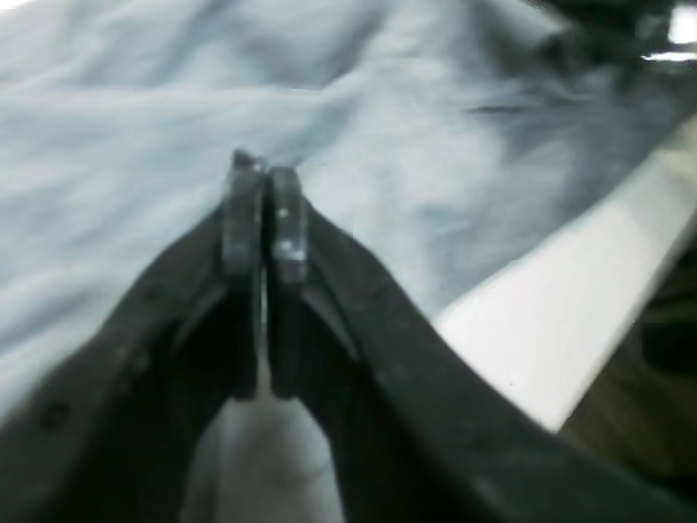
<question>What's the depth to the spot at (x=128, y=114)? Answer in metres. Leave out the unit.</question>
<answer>0.190</answer>
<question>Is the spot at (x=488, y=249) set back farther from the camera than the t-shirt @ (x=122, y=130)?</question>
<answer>yes</answer>
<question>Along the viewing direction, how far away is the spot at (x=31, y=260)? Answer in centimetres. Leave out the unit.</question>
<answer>16.4</answer>
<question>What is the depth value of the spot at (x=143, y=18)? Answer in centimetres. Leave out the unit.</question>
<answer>20.2</answer>
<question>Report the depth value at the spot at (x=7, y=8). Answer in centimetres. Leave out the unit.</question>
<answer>18.0</answer>
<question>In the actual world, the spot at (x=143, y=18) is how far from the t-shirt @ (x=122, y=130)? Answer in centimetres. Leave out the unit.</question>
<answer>5.2</answer>
